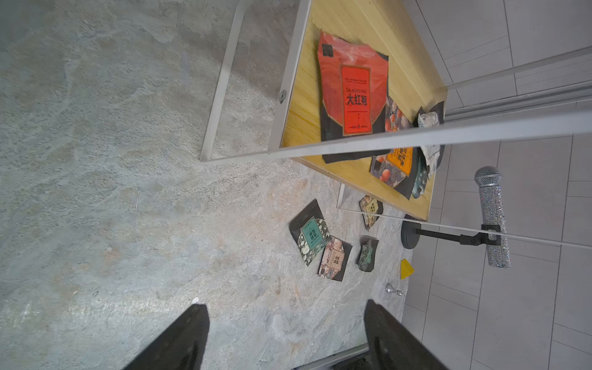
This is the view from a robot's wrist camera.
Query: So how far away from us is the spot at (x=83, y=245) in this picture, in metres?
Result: 0.196 metres
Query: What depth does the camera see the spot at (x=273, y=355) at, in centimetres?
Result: 35.1 centimetres
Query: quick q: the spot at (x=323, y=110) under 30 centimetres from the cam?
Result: Yep
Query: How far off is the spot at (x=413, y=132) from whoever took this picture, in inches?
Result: 3.0 inches
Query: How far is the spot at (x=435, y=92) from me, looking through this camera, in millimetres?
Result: 288 millimetres
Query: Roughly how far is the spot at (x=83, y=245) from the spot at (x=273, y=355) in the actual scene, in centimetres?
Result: 31.2 centimetres
